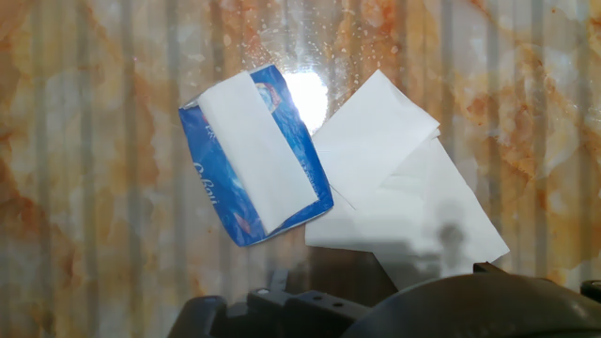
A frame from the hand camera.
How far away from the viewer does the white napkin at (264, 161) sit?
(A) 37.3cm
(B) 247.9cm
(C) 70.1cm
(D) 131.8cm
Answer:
A
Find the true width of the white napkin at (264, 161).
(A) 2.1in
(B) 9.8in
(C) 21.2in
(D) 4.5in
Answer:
A
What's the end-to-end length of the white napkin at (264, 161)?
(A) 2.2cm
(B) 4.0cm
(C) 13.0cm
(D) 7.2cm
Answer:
C
